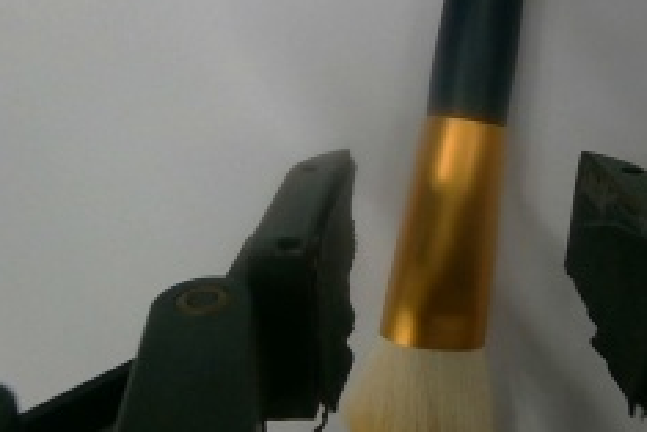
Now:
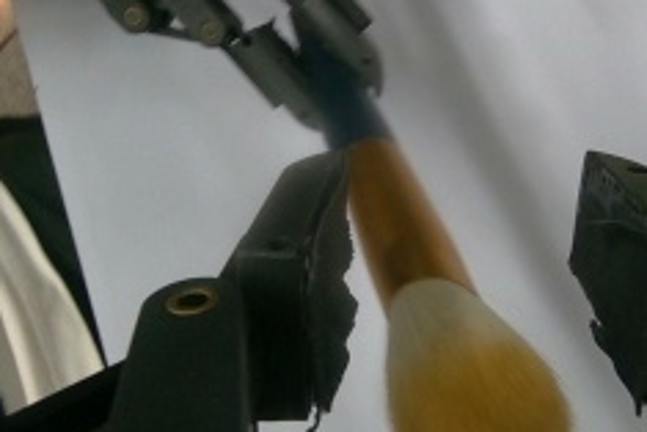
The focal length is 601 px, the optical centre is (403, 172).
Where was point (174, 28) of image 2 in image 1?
moved
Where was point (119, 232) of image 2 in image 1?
out of view
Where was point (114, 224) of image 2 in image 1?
out of view
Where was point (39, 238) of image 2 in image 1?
out of view
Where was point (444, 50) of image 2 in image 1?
out of view
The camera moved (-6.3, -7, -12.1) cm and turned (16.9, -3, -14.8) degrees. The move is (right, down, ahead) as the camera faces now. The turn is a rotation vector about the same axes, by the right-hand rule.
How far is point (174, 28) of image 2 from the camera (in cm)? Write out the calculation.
Same point in image 1: it moved, so can't triangulate
Depth ≈ 18.1 cm
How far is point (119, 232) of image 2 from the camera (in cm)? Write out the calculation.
Same point in image 1: out of view, so can't triangulate
Depth ≈ 30.0 cm
